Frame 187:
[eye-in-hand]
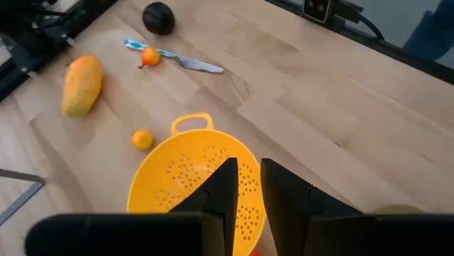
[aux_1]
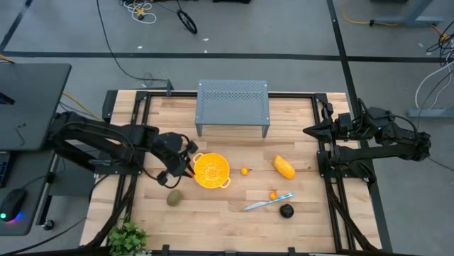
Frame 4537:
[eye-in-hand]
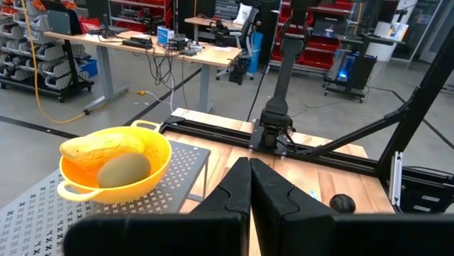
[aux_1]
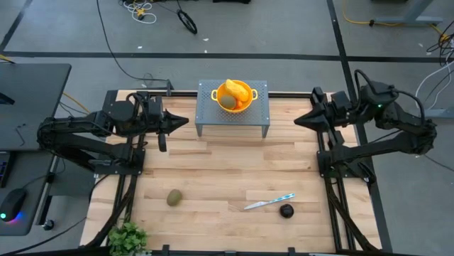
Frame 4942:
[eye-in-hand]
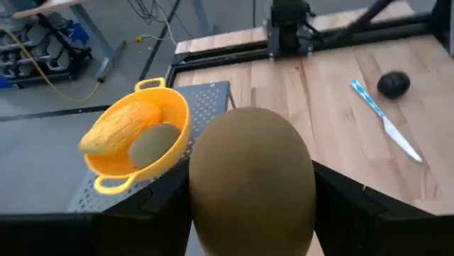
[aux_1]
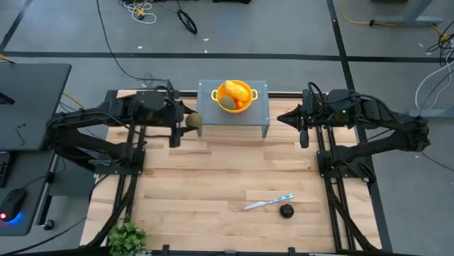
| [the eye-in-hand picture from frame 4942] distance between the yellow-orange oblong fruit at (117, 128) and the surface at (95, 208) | 5.3 in. |
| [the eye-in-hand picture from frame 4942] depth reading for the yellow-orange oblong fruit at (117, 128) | 11.6 in. |
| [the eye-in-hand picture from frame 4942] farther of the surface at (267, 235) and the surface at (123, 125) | The surface at (123, 125). |
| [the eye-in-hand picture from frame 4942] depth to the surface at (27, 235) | 1.4 in. |
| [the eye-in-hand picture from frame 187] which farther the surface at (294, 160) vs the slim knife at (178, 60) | The slim knife at (178, 60). |
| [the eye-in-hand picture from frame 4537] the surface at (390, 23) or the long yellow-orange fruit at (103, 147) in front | The long yellow-orange fruit at (103, 147). |
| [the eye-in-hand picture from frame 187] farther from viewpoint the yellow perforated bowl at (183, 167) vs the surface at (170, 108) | The surface at (170, 108). |
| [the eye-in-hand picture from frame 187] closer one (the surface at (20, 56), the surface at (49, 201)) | The surface at (49, 201). |
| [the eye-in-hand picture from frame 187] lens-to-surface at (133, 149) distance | 14.1 in. |
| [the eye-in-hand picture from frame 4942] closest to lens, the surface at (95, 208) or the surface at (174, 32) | The surface at (95, 208). |
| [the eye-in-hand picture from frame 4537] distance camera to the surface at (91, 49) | 131.3 in. |
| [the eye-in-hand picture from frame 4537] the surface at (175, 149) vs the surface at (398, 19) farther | The surface at (398, 19). |
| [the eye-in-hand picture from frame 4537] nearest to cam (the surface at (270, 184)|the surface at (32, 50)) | The surface at (270, 184). |
